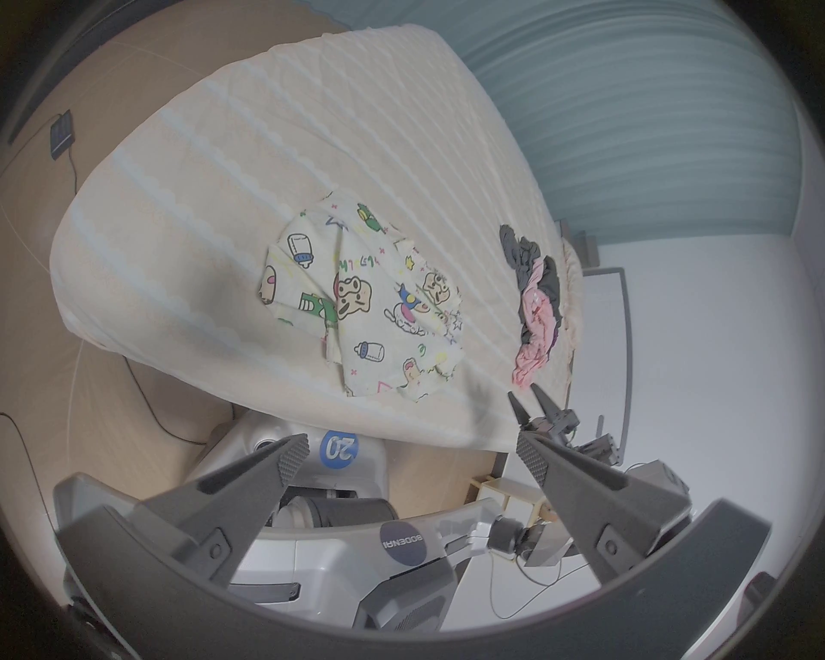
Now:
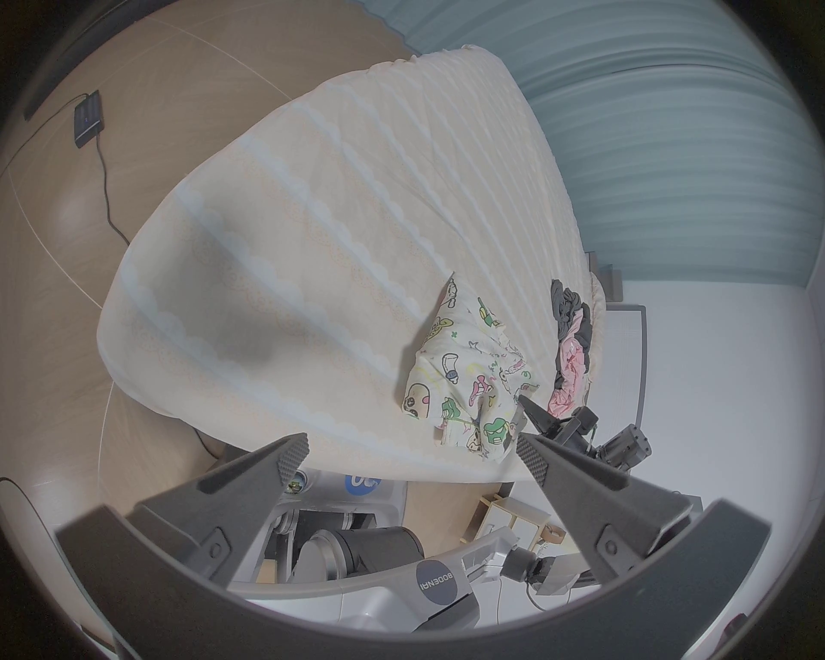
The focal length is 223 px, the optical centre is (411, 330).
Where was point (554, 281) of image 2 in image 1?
[503, 226]
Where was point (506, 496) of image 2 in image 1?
[499, 476]
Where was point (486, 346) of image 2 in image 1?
[372, 247]
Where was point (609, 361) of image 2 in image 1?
[592, 326]
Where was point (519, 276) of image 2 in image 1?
[445, 208]
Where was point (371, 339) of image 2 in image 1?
[234, 236]
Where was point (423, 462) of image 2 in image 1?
[314, 388]
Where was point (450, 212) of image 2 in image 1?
[339, 139]
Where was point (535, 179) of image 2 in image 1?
[470, 130]
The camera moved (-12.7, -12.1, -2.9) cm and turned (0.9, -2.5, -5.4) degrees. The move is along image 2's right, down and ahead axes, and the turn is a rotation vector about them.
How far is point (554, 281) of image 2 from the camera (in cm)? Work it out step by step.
Match in image 1: (503, 226)
Lens distortion: too large to triangulate
Estimated depth ≈ 63.7 cm
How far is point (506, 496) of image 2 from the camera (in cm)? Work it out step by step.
Match in image 1: (499, 476)
Lens distortion: too large to triangulate
Estimated depth ≈ 139.5 cm
